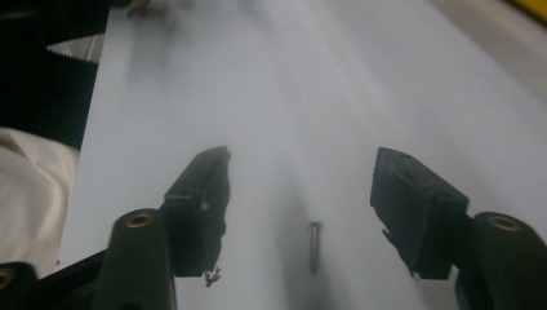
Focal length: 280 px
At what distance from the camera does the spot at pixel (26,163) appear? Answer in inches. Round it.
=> Roughly 9 inches from the viewpoint.
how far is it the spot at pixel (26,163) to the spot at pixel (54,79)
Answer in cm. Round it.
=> roughly 11 centimetres
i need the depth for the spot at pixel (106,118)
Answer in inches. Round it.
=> 9 inches, roughly.
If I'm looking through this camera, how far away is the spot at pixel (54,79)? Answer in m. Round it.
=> Its depth is about 0.30 metres.
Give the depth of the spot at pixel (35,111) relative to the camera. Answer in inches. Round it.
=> 11 inches.
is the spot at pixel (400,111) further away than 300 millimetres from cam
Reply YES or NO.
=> NO
